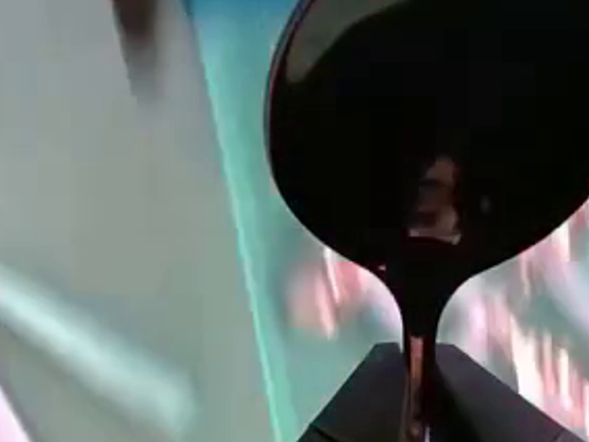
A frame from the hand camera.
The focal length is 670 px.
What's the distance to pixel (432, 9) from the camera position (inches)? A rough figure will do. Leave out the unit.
4
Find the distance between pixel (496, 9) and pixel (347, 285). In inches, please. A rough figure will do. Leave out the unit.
8
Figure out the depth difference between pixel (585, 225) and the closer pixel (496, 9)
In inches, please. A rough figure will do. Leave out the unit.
9
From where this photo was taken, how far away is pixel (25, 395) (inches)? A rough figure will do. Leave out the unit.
11
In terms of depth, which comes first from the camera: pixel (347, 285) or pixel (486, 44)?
pixel (486, 44)
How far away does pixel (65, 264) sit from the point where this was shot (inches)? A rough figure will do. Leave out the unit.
12
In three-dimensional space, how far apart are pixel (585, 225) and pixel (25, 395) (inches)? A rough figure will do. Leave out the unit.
10
